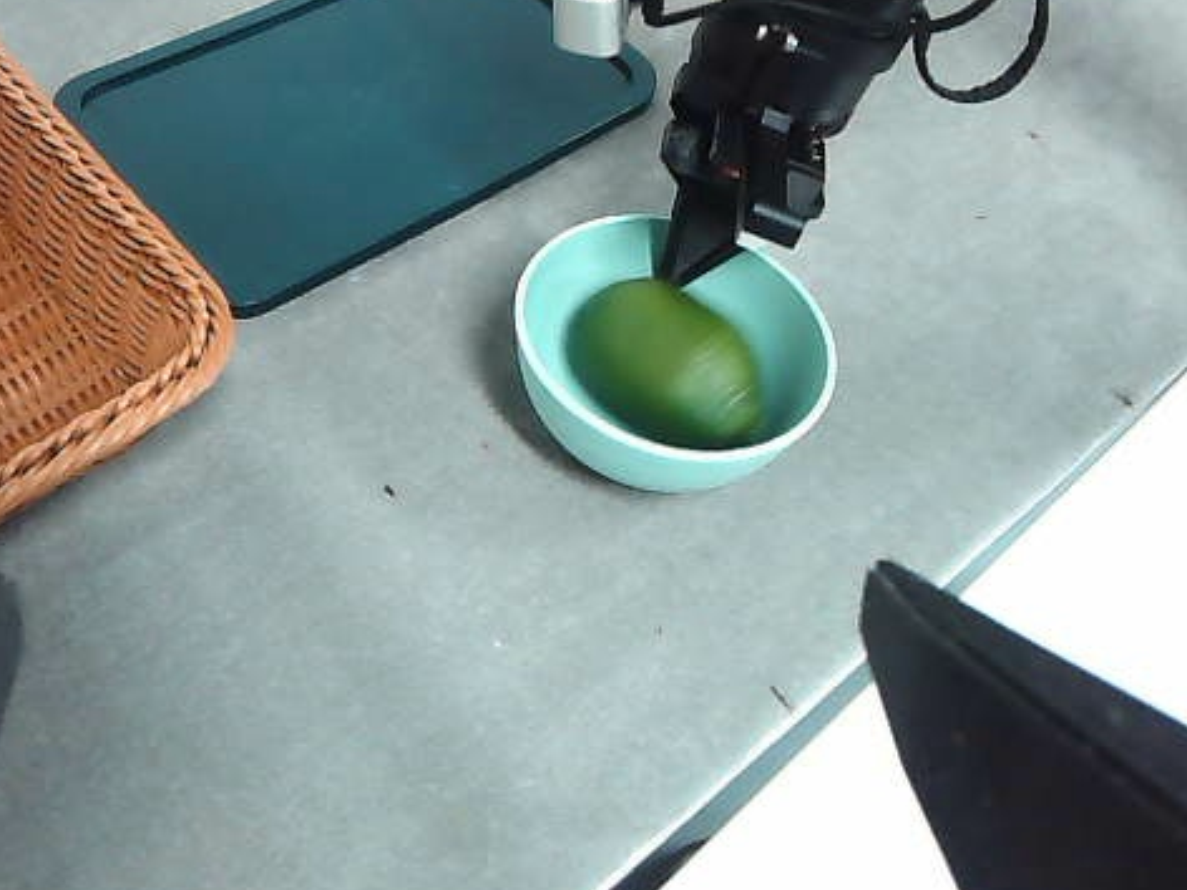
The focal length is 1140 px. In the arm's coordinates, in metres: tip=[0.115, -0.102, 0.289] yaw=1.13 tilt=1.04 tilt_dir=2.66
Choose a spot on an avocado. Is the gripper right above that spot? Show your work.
Avocado: at (667, 363)
Going straight down, the gripper lands: below the image
Error right in the image ≈ 0.094 m
Error up in the image ≈ 0.201 m
Image right, in the arm's axes = (cos(yaw), sin(yaw)) = (cos(1.13), sin(1.13)) = (0.427, 0.904)
Image up, in the arm's axes = (-sin(yaw), cos(yaw)) = (-0.904, 0.427)
Move = error right × image right + error up × image up = 0.094 × (0.427, 0.904) + 0.201 × (-0.904, 0.427) = (-0.142, 0.171) m
New position = tip + move = (0.115, -0.102) + (-0.142, 0.171) = (-0.027, 0.069) m
Length of the move = √((-0.142)² + 0.171²) = 0.222 m
Lined up (within 0.02 m)? 0.222 ≥ 0.02, so no
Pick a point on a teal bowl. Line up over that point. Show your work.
Teal bowl: at (785, 441)
Going straight down, the gripper lands: below the image
Error right in the image ≈ 0.130 m
Error up in the image ≈ 0.164 m
Image right, in the arm's axes = (cos(yaw), sin(yaw)) = (cos(1.13), sin(1.13)) = (0.427, 0.904)
Image up, in the arm's axes = (-sin(yaw), cos(yaw)) = (-0.904, 0.427)
Move = error right × image right + error up × image up = 0.130 × (0.427, 0.904) + 0.164 × (-0.904, 0.427) = (-0.093, 0.188) m
New position = tip + move = (0.115, -0.102) + (-0.093, 0.188) = (0.022, 0.086) m
Length of the move = √((-0.093)² + 0.188²) = 0.210 m
Lined up to begin with (within 0.02 m)? 0.210 ≥ 0.02, so no
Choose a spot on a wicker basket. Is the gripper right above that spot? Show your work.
Wicker basket: at (104, 353)
Going straight down, the gripper lands: below the image
Error right in the image ≈ -0.122 m
Error up in the image ≈ 0.222 m
Image right, in the arm's axes = (cos(yaw), sin(yaw)) = (cos(1.13), sin(1.13)) = (0.427, 0.904)
Image up, in the arm's axes = (-sin(yaw), cos(yaw)) = (-0.904, 0.427)
Move = error right × image right + error up × image up = -0.122 × (0.427, 0.904) + 0.222 × (-0.904, 0.427) = (-0.253, -0.015) m
New position = tip + move = (0.115, -0.102) + (-0.253, -0.015) = (-0.138, -0.117) m
Length of the move = √((-0.253)² + (-0.015)²) = 0.253 m
Lined up (within 0.02 m)? 0.253 ≥ 0.02, so no
